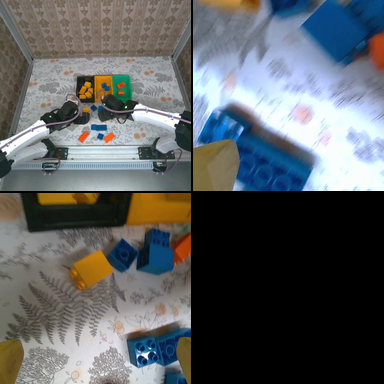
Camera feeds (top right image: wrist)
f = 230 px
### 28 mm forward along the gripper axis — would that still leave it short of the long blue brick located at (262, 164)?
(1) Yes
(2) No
1

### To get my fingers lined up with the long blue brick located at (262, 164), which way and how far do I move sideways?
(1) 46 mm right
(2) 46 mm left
2

